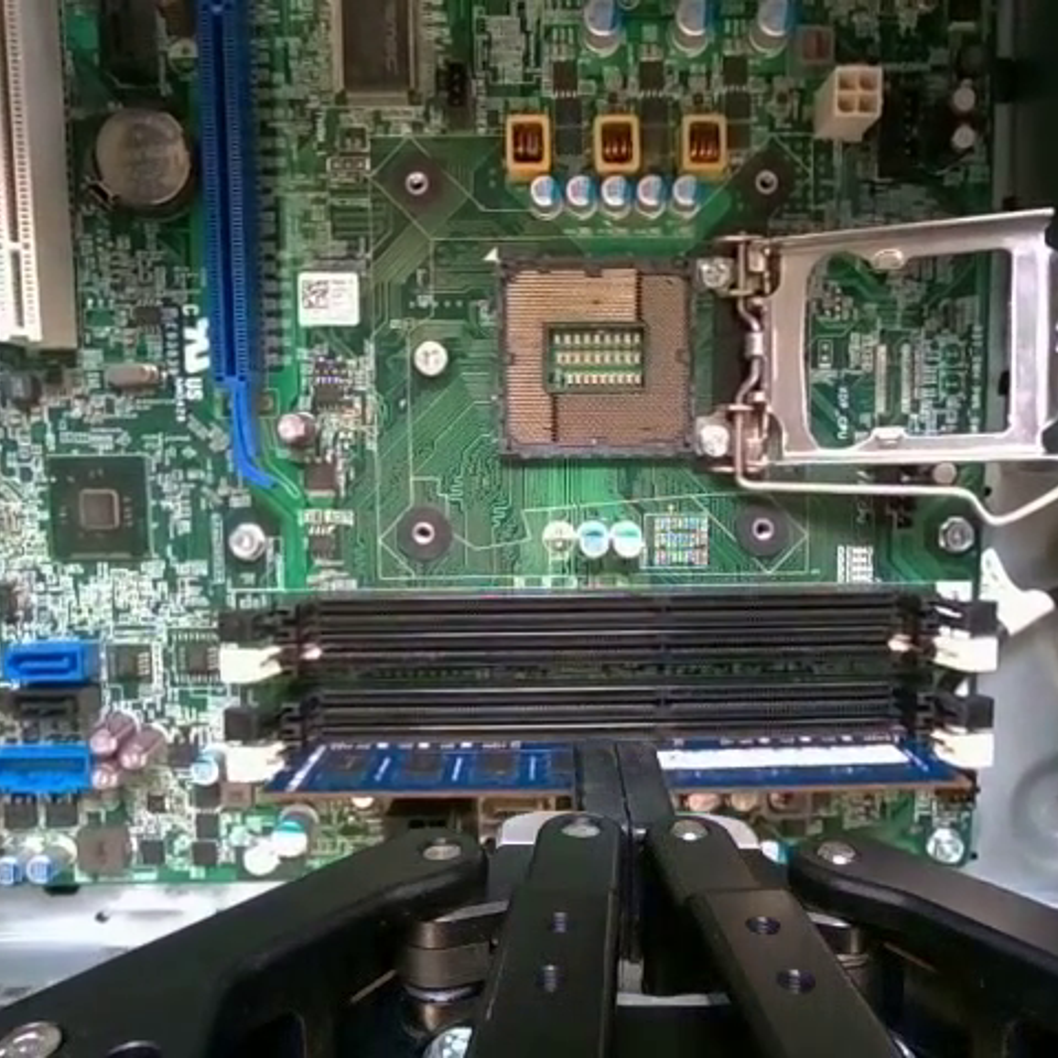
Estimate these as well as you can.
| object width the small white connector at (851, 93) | 1.3 centimeters. |
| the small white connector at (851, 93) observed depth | 17.2 centimeters. |
